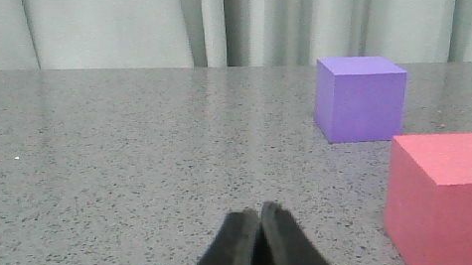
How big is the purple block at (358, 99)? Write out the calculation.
Physical size ≈ 7.9 cm
Edge pixels: (315, 99), (403, 99)
Size in the image = 403 - 315 = 88 px
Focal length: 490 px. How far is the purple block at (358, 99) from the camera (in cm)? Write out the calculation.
Depth = focal length × physical size / size in the image = 490 × 7.9 / 88 = 44.0 cm
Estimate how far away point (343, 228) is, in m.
0.290
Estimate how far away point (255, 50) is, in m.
0.664
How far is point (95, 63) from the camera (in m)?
0.641
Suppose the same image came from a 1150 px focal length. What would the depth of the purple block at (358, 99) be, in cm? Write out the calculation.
Depth = focal length × physical size / size in the image = 1150 × 7.9 / 88 = 103.2 cm
